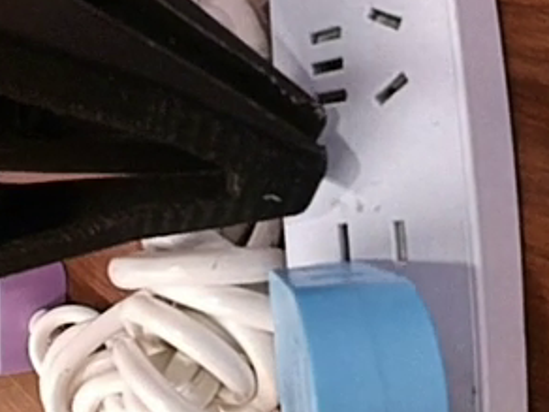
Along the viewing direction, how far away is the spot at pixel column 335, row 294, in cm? 8.6
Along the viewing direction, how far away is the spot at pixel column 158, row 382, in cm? 14.4
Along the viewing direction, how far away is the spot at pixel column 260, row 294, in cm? 14.3
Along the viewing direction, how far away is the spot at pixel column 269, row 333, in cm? 14.5
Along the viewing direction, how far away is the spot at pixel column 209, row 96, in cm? 9.7
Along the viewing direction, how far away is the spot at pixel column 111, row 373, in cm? 17.6
